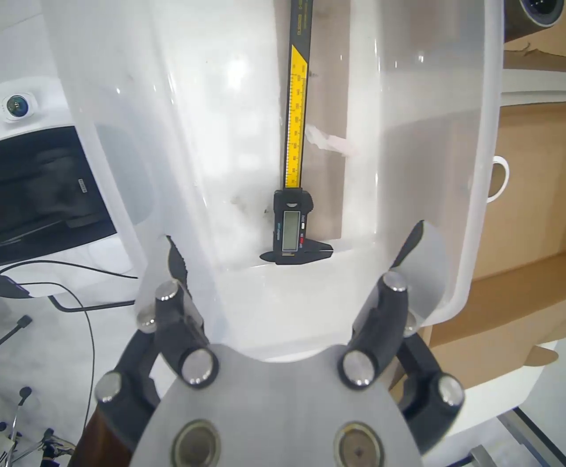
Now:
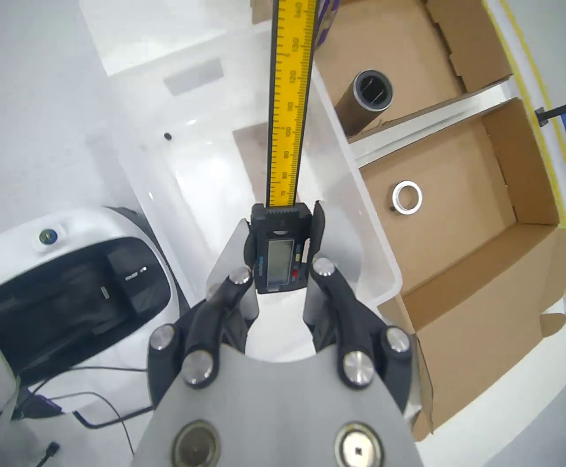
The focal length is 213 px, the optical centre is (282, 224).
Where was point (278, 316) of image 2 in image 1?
[268, 281]
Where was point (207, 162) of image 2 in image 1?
[218, 20]
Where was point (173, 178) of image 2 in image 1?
[155, 37]
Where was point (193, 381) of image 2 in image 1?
on the gripper
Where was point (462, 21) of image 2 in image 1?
out of view
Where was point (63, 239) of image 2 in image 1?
[34, 112]
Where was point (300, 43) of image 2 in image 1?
moved
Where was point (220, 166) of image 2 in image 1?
[239, 34]
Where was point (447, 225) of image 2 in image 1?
[510, 229]
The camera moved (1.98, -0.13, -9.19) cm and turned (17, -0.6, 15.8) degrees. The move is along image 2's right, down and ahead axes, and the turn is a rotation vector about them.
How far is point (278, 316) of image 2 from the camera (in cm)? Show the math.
In image 1: (268, 281)
Lens distortion: small
With the camera's turn undone = (268, 281) rotated by (-17, 0.6, -15.8) degrees = (296, 358)
Disparity in y = 358 - 316 = 42 px
Pixels from centre = 358 - 224 = 134 px
Depth = (focal length * move down - pixels from centre * move ahead) / disparity = (213 * (-0.13) - 134 * (-9.19)) / 42 = (-27.69 - (-1231.46)) / 42 = 1203.77 / 42 = 28.7 cm
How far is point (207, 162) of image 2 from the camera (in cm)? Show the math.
In image 1: (218, 20)
Lens distortion: too large to triangulate
Estimated depth ≈ 27.3 cm
